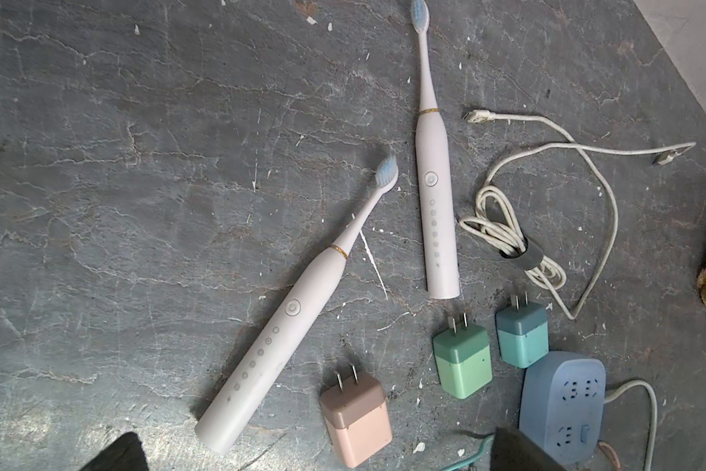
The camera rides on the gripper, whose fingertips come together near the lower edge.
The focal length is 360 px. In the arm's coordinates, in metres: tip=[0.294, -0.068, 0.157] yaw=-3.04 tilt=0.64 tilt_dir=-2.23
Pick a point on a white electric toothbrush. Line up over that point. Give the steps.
White electric toothbrush: pixel (228, 414)
Where the gripper would land: (216, 334)
Error right in the image ~ 0.002 m
Error up in the image ~ -0.039 m
Image right, in the arm's axes = (cos(yaw), sin(yaw)) = (cos(-3.04), sin(-3.04)) = (-0.995, -0.101)
Image up, in the arm's axes = (-sin(yaw), cos(yaw)) = (0.101, -0.995)
Move = error right * image right + error up * image up = 0.002 * (-0.995, -0.101) + (-0.039) * (0.101, -0.995) = (-0.006, 0.039) m
Goal = tip + move = (0.294, -0.068) + (-0.006, 0.039) = (0.288, -0.029) m
Distance to move = sqrt((-0.006)**2 + 0.039**2) = 0.039 m
Lined up before the move (within 0.02 m)? 0.039 >= 0.02, so no
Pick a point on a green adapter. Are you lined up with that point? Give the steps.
Green adapter: pixel (458, 345)
Where the gripper would land: (216, 334)
Error right in the image ~ 0.183 m
Error up in the image ~ -0.023 m
Image right, in the arm's axes = (cos(yaw), sin(yaw)) = (cos(-3.04), sin(-3.04)) = (-0.995, -0.101)
Image up, in the arm's axes = (-sin(yaw), cos(yaw)) = (0.101, -0.995)
Move = error right * image right + error up * image up = 0.183 * (-0.995, -0.101) + (-0.023) * (0.101, -0.995) = (-0.184, 0.004) m
Goal = tip + move = (0.294, -0.068) + (-0.184, 0.004) = (0.110, -0.064) m
Distance to move = sqrt((-0.184)**2 + 0.004**2) = 0.184 m
Lined up (within 0.02 m)? 0.184 >= 0.02, so no
